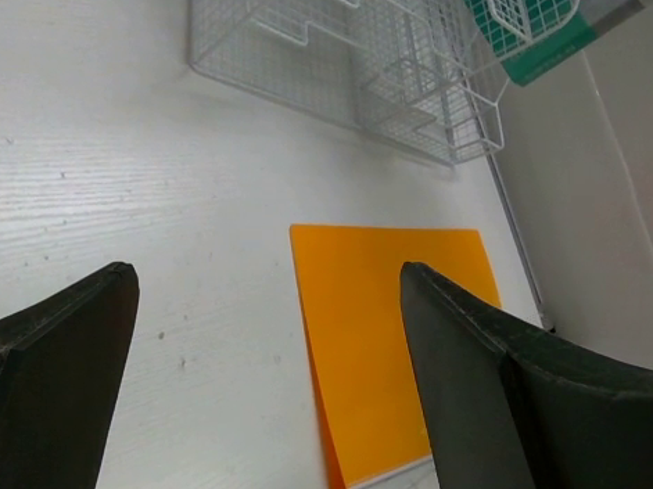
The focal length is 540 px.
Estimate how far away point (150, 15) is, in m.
0.48
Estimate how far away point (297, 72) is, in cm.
57.8
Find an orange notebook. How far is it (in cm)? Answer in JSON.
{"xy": [372, 421], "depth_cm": 50.1}
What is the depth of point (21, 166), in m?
0.37
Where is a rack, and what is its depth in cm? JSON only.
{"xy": [402, 32], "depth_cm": 74.0}
